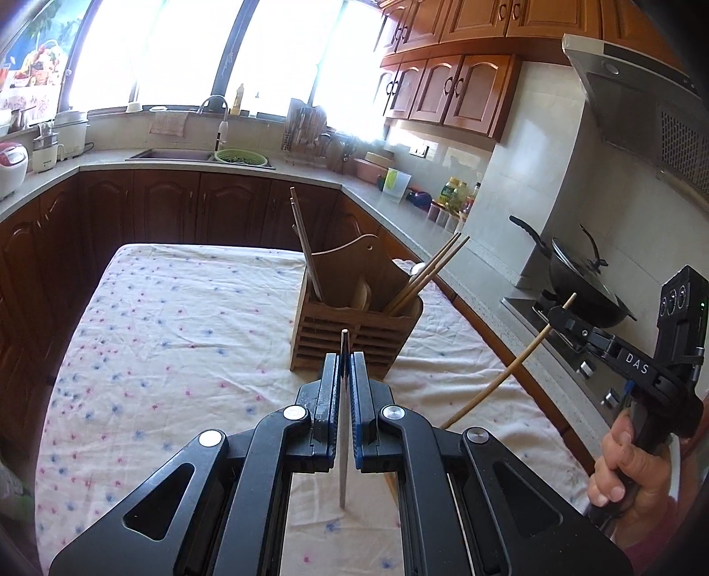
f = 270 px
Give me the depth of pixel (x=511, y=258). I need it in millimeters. roughly 825 millimeters
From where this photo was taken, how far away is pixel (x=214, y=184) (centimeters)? roughly 113.6 centimeters
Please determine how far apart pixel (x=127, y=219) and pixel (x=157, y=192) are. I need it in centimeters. roughly 22.5 centimeters
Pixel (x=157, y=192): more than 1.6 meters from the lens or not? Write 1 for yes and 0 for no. 0
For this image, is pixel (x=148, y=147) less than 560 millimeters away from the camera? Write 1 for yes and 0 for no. 0
